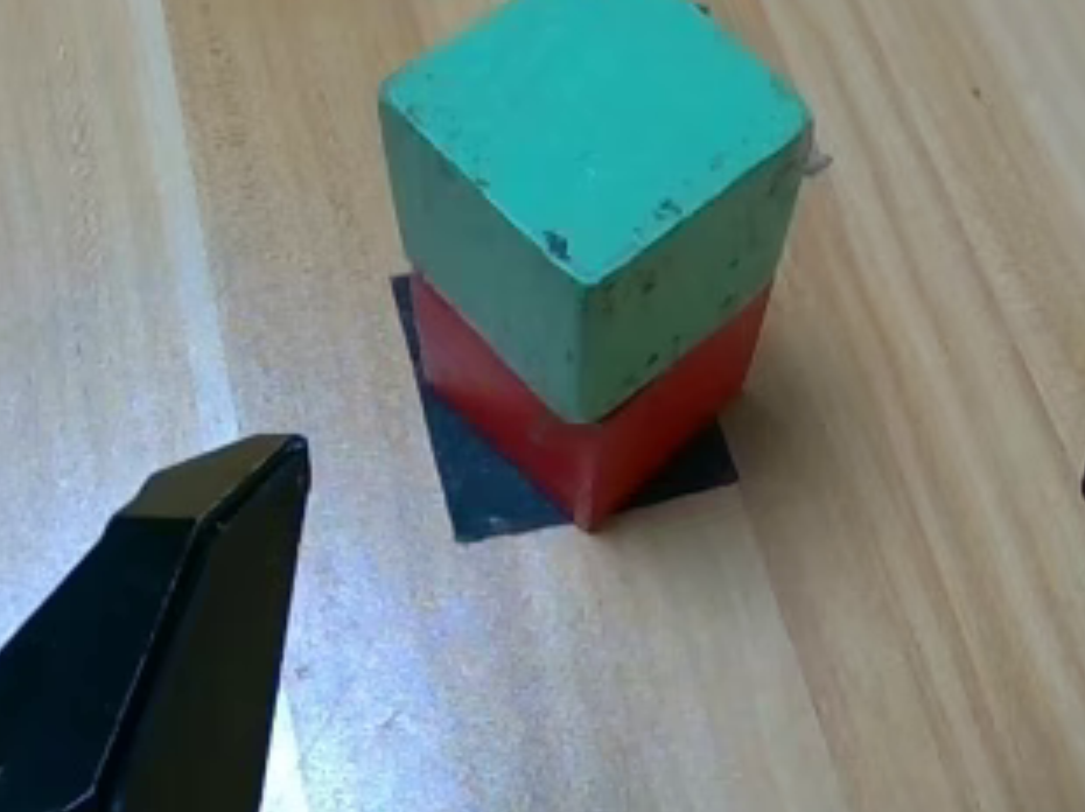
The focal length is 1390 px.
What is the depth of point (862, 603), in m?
0.224
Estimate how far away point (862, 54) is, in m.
0.277
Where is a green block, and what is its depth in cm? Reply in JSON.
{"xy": [593, 159], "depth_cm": 17.3}
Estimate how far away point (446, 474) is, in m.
0.234
